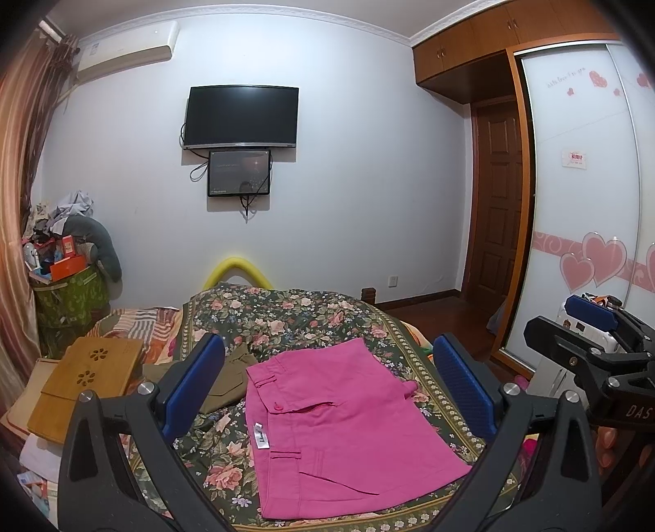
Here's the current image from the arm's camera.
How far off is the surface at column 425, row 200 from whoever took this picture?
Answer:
204.6 centimeters.
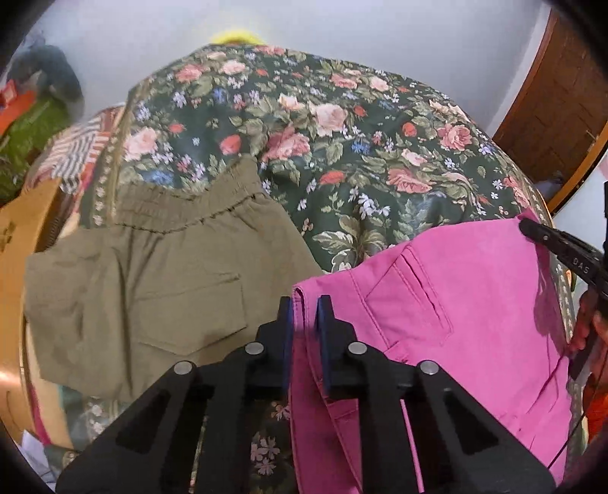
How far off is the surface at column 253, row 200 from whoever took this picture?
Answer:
18.9 centimeters.
